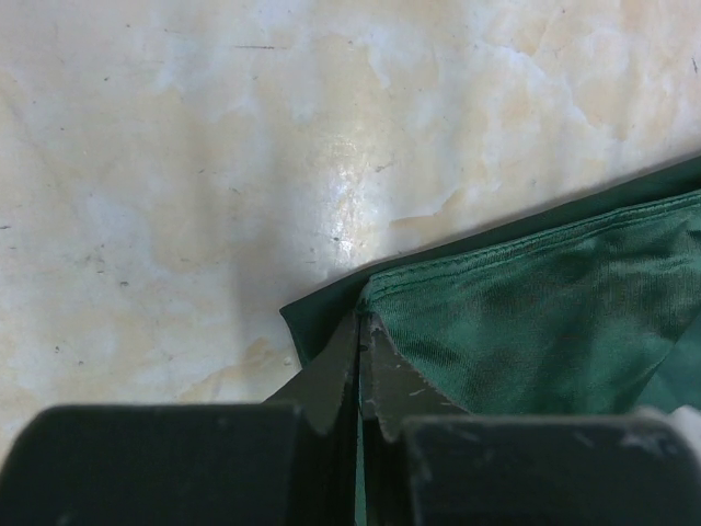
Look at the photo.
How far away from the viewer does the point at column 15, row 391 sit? It's 4.8 in away.
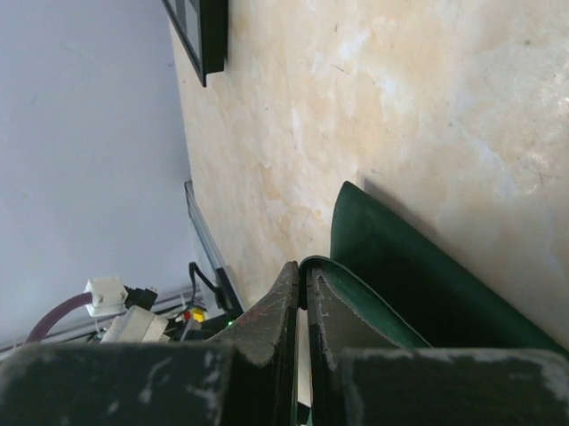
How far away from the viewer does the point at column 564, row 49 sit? It's 3.1 in away.
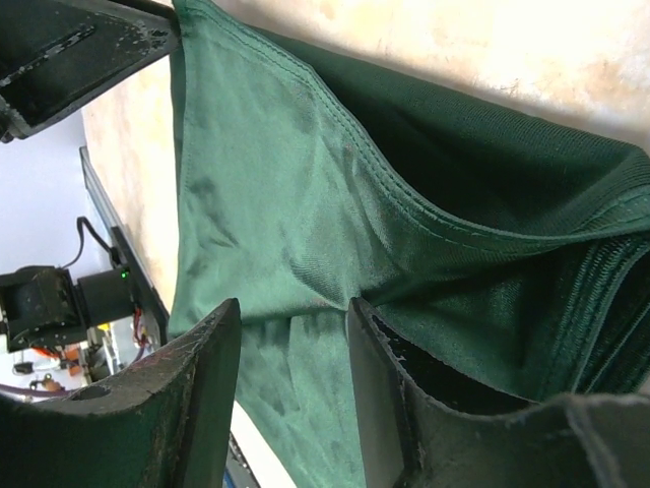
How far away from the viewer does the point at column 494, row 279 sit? It's 4.4 in away.
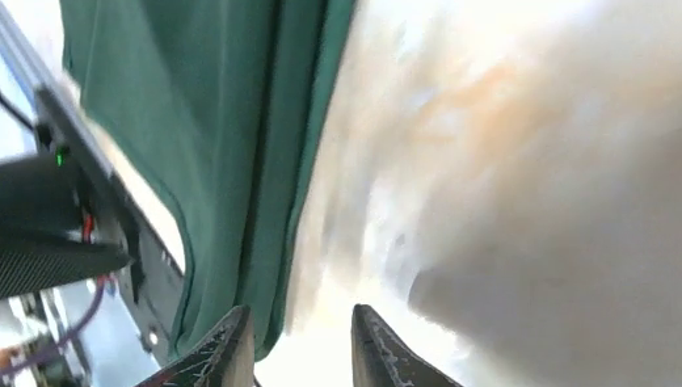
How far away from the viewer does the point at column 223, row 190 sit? It's 7.1 in away.
